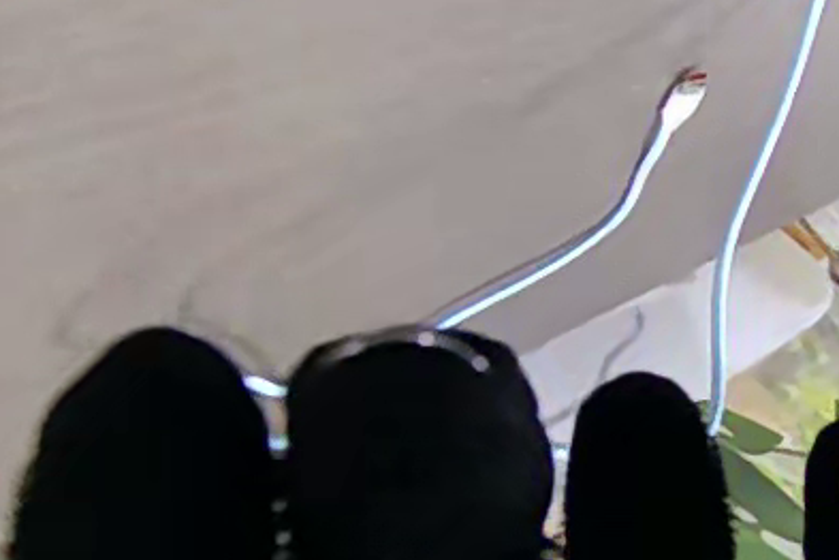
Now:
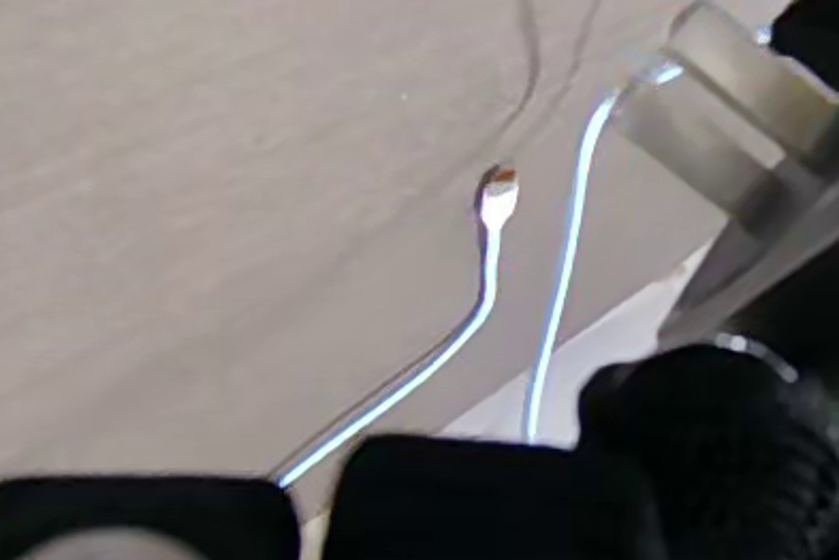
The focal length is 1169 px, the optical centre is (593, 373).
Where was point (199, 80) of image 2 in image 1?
[315, 45]
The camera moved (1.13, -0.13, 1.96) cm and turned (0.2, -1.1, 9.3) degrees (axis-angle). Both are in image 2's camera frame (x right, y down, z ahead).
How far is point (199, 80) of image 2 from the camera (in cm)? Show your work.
Same point in image 1: (315, 45)
Lens distortion: small
Corrected for the turn = (315, 45) rotated by (-0.2, 1.1, -9.3) degrees = (290, 98)
Disparity in x = 290 - 199 = 91 px
Pixels from centre = 290 - 593 = -303 px
Depth = (focal length · move right - pixels from centre · move ahead) / disparity = (1169 · 1.13 - (-303) · 1.96) / 91 = (1320.97 - (-593.88)) / 91 = 1914.85 / 91 = 21.0 cm
